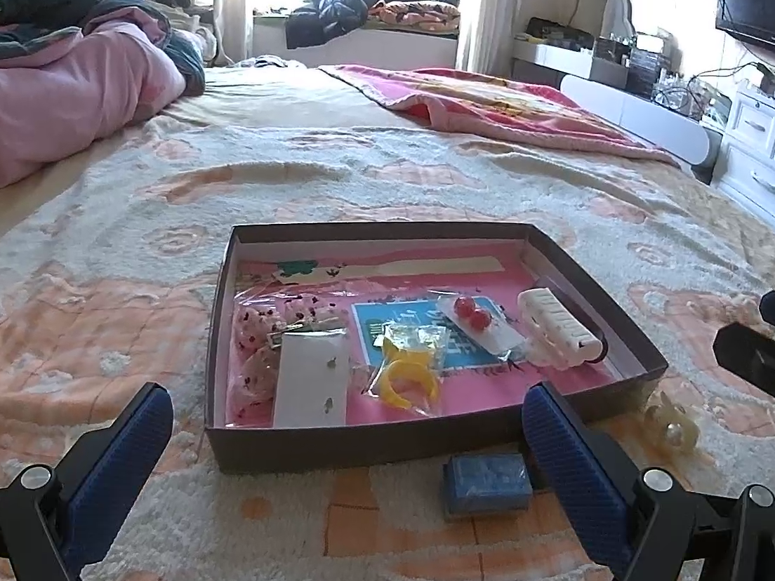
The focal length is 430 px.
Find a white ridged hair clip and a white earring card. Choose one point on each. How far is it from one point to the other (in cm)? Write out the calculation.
White ridged hair clip: at (560, 327), depth ≈ 27.4 cm
White earring card: at (311, 378), depth ≈ 24.1 cm
Gap across the image ≈ 17.1 cm
Depth gap = 27.4 - 24.1 = 3.3 cm
Total distance = sqrt(gap across the image^2 + depth gap^2) = sqrt(17.1^2 + 3.3^2) = 17.4 cm
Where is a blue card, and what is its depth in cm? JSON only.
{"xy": [458, 343], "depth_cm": 30.9}
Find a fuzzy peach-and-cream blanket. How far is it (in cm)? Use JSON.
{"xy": [79, 315], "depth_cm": 31.7}
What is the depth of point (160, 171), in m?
0.590
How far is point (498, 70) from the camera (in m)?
2.687
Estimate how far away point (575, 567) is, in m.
0.157
